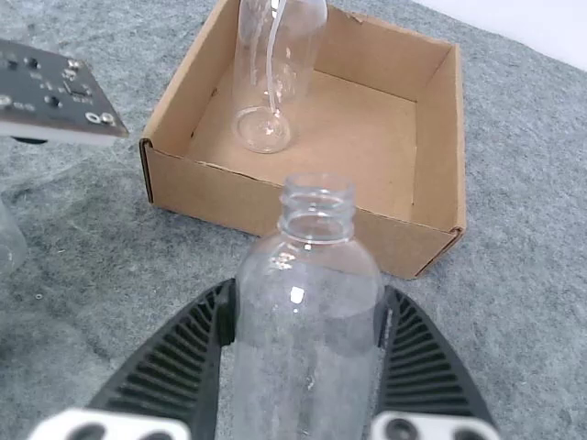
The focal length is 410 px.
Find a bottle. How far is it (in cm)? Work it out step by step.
Position in the image: (308, 281)
Edges: (238, 305), (380, 309)
Size in the image = sqrt((380 - 238)^2 + (309 - 305)^2) = 142 px
Real size: about 4.3 cm
Distance from the camera = focal length * real size / size in the image = 410 * 4.3 / 142 = 12.4 cm
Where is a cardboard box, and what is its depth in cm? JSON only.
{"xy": [380, 124], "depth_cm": 30.1}
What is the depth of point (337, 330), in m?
0.119
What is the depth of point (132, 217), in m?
0.224
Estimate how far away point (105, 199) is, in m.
0.226
